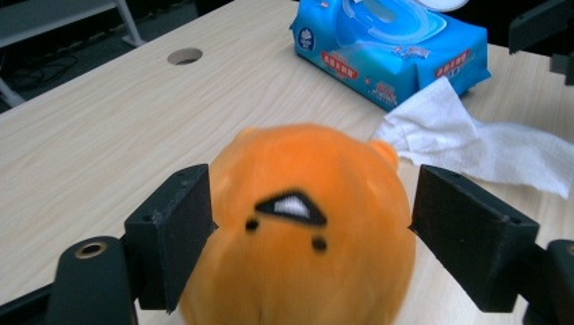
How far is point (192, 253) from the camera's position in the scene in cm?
8.1

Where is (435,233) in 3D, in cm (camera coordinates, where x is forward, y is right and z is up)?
(9.0, 4.6, -2.2)

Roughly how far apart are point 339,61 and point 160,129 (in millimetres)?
208

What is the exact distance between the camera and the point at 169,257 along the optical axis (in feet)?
0.221

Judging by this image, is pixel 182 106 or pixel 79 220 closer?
pixel 79 220

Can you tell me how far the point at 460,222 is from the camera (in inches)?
3.10

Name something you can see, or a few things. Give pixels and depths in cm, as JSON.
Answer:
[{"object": "orange plush toy", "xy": [298, 224], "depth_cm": 11.1}, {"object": "blue wipes pack", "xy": [391, 57], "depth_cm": 28.2}]

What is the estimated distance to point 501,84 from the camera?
337 mm

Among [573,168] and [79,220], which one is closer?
[573,168]

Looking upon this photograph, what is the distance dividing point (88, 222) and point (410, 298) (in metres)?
0.248

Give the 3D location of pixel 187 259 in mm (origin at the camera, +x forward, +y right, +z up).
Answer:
(77, -26, -26)

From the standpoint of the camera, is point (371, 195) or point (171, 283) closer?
point (171, 283)

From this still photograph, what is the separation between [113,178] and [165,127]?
0.074 meters

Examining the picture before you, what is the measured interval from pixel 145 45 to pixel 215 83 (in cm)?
16.8

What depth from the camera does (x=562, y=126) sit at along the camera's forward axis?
28.8 centimetres

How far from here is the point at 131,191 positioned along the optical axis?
0.255 meters

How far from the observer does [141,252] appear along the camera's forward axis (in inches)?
2.55

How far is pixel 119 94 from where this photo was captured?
0.357m
